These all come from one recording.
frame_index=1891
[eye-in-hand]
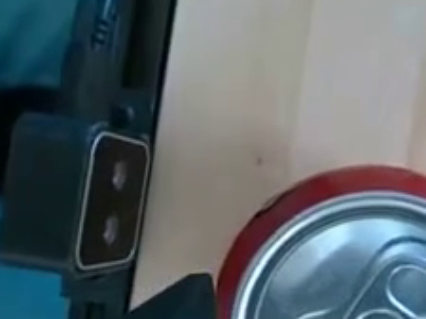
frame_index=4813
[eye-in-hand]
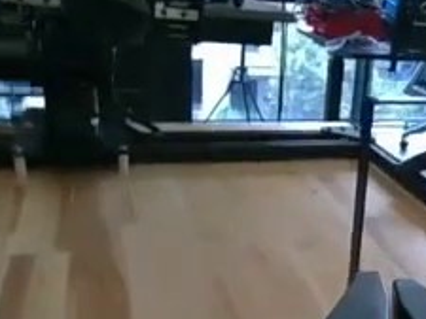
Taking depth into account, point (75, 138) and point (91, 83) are 6.4 cm apart.
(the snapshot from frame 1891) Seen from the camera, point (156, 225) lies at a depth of 24.0 cm.
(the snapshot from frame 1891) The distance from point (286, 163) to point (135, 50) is 7.1 cm.
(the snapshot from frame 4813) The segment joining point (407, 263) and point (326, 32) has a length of 241.7 cm.
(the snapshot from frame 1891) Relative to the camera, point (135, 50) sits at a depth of 24.5 cm.
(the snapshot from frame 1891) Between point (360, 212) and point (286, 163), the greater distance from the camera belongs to point (286, 163).
